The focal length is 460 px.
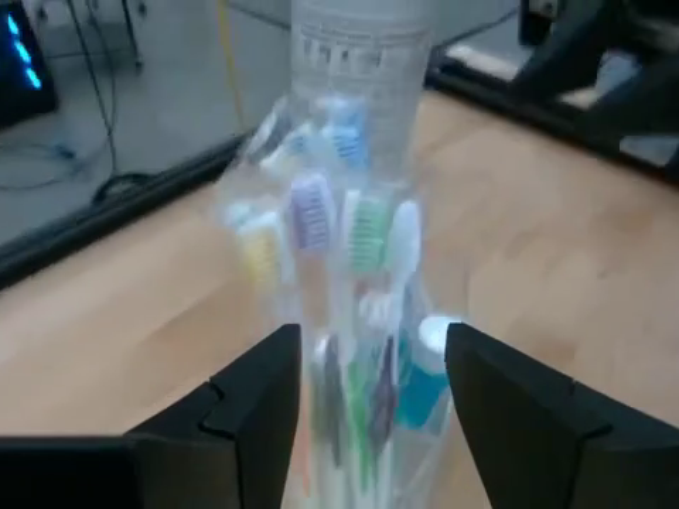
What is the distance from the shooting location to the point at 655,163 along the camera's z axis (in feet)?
1.555

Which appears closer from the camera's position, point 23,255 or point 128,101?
point 23,255

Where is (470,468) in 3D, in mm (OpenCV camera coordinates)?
(76, 124, 265)

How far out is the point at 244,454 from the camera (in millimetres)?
62

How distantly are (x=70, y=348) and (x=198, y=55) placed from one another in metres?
2.666

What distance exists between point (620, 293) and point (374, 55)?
0.262m

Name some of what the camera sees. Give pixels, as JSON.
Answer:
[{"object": "brush heads", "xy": [326, 218]}]

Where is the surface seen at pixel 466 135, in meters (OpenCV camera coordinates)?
(0.141, -0.134, 0.517)

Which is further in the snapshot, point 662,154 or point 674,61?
point 662,154

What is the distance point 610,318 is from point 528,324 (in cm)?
6.5

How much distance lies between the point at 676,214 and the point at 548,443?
473mm

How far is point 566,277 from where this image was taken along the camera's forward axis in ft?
1.221

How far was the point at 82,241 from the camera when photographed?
0.370m

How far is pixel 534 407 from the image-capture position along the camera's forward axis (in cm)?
6.8

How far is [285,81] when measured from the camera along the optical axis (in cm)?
241.9

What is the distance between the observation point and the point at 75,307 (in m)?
0.330

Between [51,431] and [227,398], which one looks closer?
[227,398]

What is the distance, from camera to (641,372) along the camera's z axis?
314 millimetres
